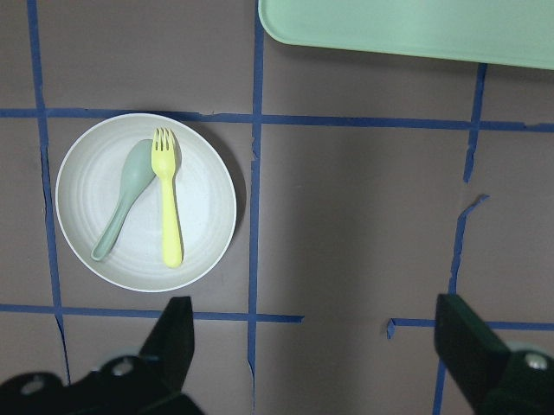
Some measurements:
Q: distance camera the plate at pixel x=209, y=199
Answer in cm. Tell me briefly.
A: Close to 46.4 cm.
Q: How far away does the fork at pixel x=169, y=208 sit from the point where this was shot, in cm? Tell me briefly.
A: Depth: 45.6 cm.
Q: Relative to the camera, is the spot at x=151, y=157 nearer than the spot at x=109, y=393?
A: no
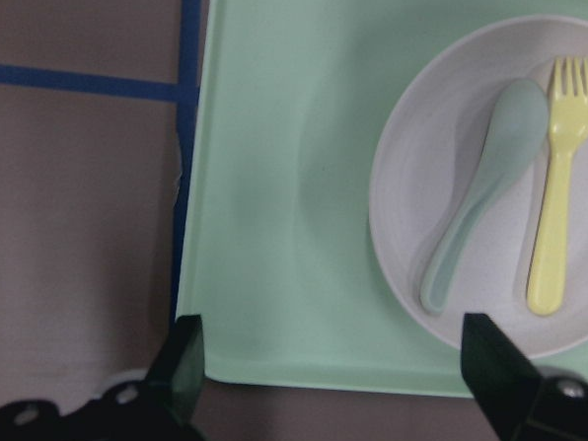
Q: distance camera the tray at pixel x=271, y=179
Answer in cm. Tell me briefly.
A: Close to 25.5 cm.
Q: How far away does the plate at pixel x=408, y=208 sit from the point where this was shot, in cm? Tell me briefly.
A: Depth: 26.4 cm.
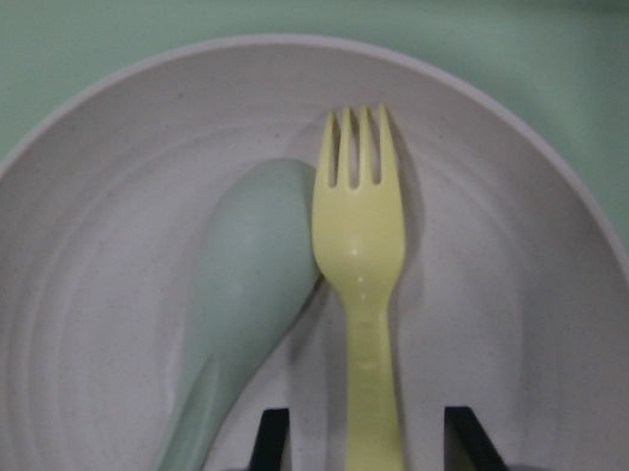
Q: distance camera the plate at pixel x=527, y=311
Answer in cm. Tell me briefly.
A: Close to 16.4 cm.
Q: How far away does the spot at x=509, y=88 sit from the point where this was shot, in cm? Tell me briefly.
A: Depth: 17.1 cm.
